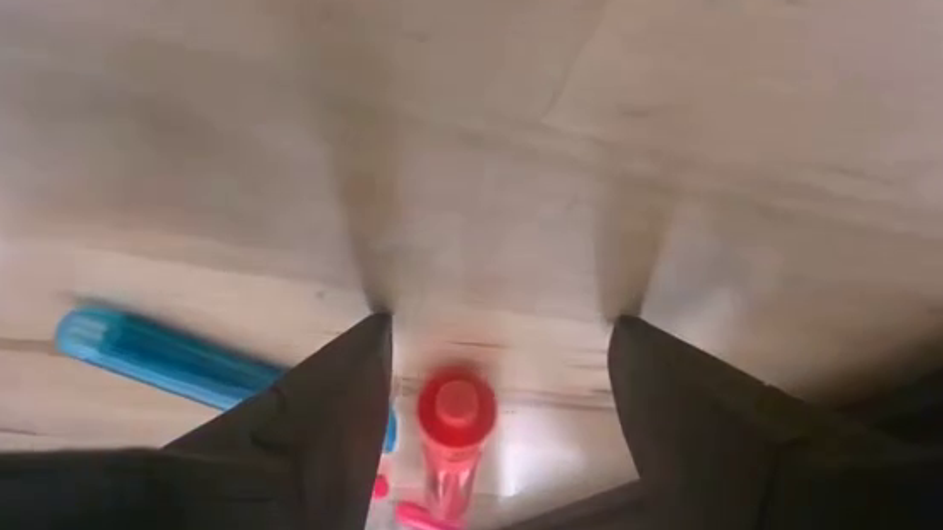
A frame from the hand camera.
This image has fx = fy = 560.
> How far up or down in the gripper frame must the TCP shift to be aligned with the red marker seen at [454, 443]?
1.1 inches down
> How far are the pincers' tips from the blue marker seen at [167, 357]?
About 2.7 inches
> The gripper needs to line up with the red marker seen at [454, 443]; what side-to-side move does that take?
0.4 inches left
